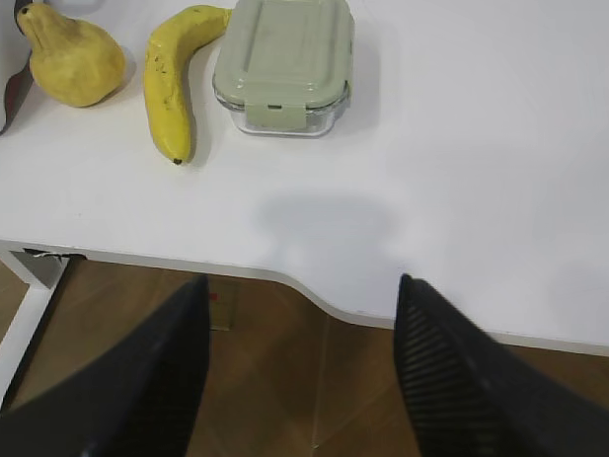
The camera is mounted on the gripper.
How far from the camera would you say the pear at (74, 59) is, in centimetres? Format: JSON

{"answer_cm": 38.7}

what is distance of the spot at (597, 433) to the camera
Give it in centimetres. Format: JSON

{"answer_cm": 6.2}

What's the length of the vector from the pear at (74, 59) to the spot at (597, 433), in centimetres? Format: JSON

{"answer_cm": 42.4}

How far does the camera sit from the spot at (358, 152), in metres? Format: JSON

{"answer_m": 0.397}

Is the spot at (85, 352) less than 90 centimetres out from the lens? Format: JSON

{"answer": false}

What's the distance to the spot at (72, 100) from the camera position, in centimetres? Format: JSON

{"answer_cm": 41.1}

